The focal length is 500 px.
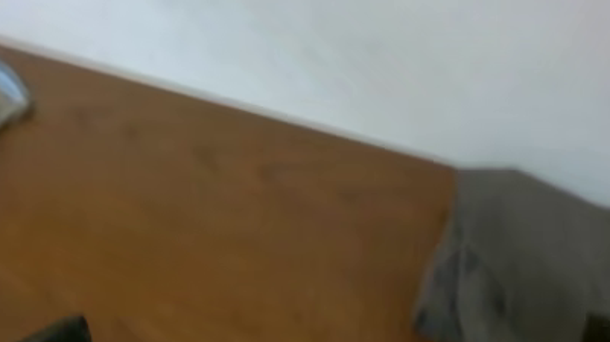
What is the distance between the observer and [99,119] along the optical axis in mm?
709

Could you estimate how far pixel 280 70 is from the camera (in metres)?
0.65

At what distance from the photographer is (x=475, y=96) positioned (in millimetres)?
570

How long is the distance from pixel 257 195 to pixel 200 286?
13.9 cm

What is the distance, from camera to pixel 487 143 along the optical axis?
60.4cm

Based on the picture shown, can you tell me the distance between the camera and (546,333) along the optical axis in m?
0.40

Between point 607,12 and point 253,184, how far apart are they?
427 millimetres

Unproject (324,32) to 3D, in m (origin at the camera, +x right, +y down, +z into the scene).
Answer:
(0.024, -0.165, 0.590)

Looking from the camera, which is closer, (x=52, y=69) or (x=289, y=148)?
(x=289, y=148)

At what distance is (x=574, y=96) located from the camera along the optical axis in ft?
1.72

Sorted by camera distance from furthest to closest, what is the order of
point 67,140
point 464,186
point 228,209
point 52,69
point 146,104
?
point 52,69 > point 146,104 > point 67,140 > point 228,209 > point 464,186

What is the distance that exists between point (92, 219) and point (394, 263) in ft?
1.14

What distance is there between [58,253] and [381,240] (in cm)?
35.4

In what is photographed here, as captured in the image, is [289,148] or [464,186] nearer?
[464,186]

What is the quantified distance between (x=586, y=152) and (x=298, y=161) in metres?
0.35

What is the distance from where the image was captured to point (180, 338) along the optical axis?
47.7 cm

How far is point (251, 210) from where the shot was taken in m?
0.59

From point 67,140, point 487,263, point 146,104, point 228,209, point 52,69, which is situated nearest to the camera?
point 487,263

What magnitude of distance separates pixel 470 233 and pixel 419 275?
78 millimetres

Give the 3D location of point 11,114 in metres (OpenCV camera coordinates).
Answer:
(-0.397, -0.076, 0.687)

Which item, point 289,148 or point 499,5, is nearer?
point 499,5

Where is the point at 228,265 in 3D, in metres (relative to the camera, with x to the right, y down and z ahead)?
(-0.081, 0.102, 0.538)

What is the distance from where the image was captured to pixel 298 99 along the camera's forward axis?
2.209ft
